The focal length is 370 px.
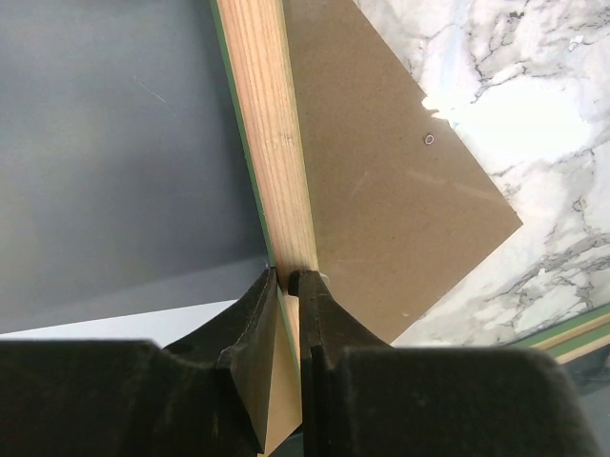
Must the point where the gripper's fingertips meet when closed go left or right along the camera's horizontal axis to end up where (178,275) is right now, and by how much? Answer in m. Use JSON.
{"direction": "left", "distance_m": 0.048}

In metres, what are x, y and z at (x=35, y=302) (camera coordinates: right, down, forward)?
(-0.105, 0.027, 0.143)

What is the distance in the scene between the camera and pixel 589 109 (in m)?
0.184

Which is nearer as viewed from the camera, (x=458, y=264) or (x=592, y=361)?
(x=458, y=264)

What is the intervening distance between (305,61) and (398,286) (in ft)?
0.416

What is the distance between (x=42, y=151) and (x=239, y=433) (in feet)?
0.350

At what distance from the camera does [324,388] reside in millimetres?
46

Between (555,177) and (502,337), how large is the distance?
0.136m

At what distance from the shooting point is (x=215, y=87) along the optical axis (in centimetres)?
12.2

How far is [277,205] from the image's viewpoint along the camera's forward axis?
0.445 feet

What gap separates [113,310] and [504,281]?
0.226 meters

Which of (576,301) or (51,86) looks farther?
(576,301)

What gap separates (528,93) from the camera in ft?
0.546

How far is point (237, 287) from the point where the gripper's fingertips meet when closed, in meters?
0.033

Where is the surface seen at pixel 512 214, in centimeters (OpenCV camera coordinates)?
(11.2, -1.0, 20.3)

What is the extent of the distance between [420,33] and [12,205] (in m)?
0.154

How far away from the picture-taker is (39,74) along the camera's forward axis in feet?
0.347

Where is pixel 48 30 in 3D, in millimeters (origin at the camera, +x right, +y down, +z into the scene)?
(-71, -55, 101)

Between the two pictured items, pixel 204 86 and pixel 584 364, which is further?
pixel 584 364

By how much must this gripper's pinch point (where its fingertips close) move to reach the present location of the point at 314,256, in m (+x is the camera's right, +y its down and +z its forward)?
(0.009, -0.009, 0.005)

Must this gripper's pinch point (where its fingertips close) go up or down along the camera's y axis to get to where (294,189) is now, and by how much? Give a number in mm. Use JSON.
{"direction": "up", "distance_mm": 34}

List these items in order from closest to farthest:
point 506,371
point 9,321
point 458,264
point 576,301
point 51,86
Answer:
1. point 506,371
2. point 51,86
3. point 9,321
4. point 458,264
5. point 576,301

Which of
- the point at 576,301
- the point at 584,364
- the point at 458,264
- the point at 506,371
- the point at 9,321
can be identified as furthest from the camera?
the point at 584,364

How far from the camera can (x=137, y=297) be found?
15.6 centimetres

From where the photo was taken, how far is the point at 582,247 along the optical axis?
0.817 feet

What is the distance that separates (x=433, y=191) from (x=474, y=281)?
8.7 centimetres

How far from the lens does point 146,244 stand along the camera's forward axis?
0.144 m
